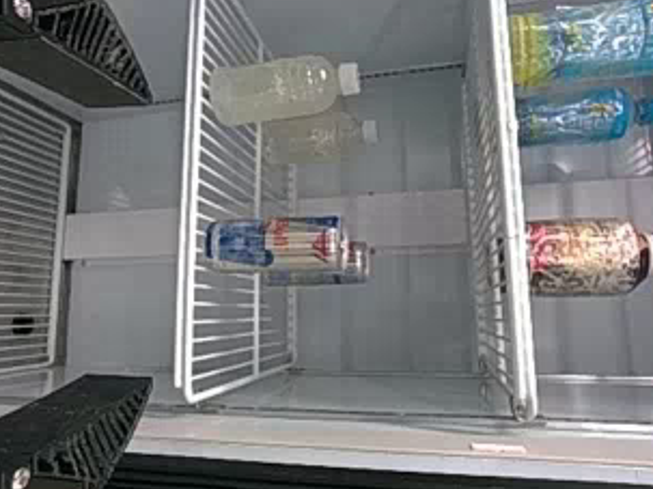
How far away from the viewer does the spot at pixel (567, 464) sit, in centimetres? 27.2
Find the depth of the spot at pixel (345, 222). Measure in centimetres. 74.7
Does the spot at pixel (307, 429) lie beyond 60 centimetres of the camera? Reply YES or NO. NO.
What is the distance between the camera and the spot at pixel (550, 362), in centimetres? 65.9
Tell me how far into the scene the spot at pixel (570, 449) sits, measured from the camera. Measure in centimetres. 30.7
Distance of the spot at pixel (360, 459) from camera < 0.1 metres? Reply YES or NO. NO.
